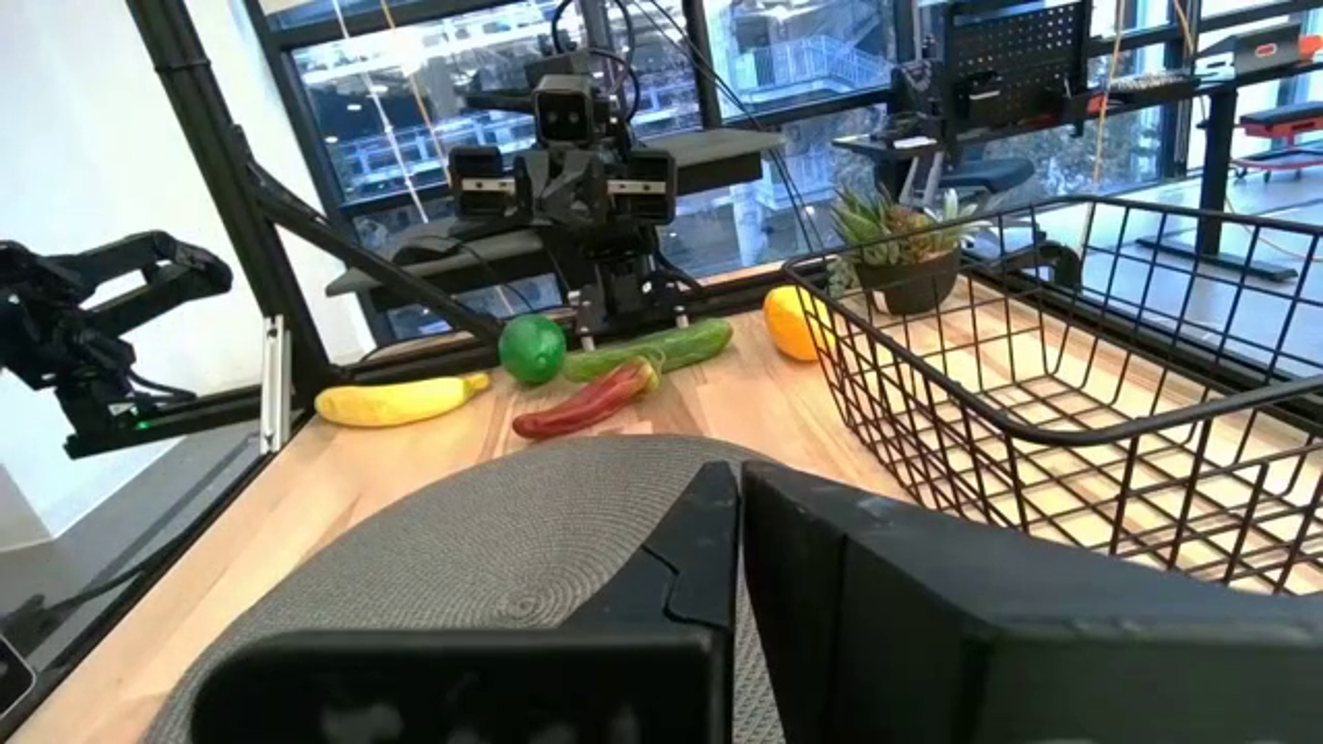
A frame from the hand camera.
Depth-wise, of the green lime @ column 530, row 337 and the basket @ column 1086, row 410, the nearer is the basket.
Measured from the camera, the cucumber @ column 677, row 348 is 630 mm away.
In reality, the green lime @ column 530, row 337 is 66 mm wide.
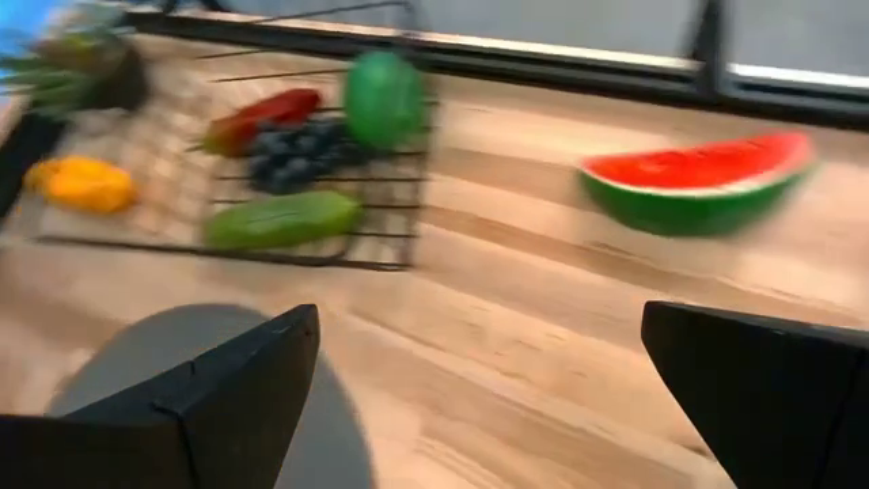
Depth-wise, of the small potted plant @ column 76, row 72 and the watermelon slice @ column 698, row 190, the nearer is the watermelon slice.
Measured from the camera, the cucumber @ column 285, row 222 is 373 mm away.
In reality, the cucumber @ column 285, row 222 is 43 mm wide.
